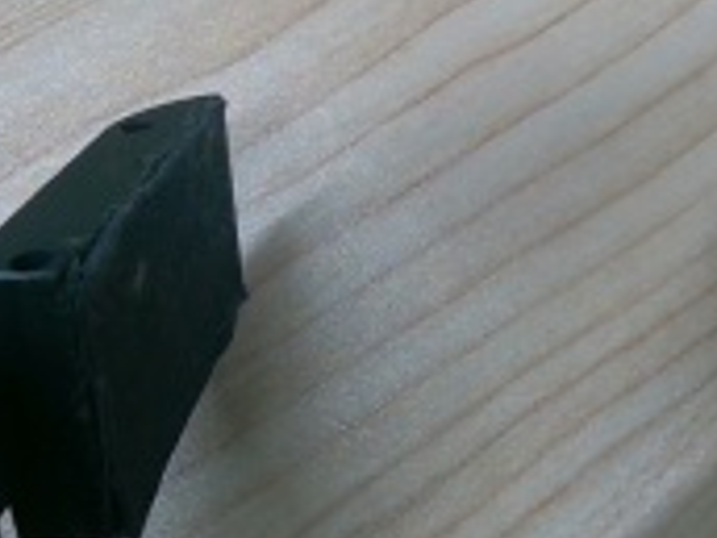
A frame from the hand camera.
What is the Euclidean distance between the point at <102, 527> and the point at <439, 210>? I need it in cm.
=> About 5.1 cm.
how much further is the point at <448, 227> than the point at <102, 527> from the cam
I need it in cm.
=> About 3.1 cm.
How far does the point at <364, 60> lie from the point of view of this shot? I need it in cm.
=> About 11.5 cm.
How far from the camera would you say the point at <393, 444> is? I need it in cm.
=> About 9.8 cm.
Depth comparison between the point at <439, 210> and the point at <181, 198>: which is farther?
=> The point at <439, 210>.
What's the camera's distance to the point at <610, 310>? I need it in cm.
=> About 10.0 cm.
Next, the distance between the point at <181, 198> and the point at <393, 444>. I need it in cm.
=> About 3.5 cm.
